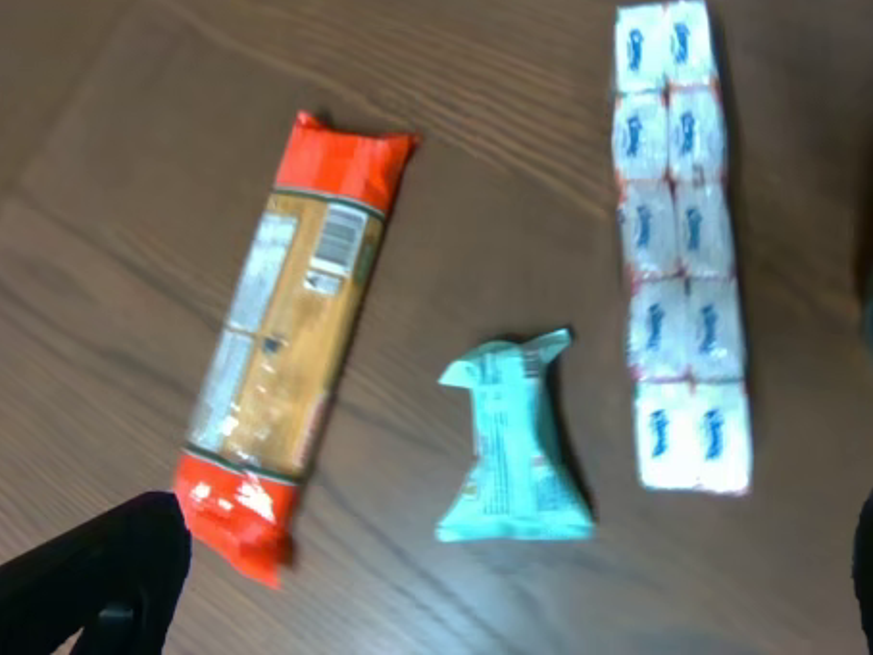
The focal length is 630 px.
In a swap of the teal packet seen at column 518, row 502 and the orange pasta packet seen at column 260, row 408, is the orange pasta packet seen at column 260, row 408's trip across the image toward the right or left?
right
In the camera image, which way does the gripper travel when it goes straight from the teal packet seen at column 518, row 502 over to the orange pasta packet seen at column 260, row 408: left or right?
left
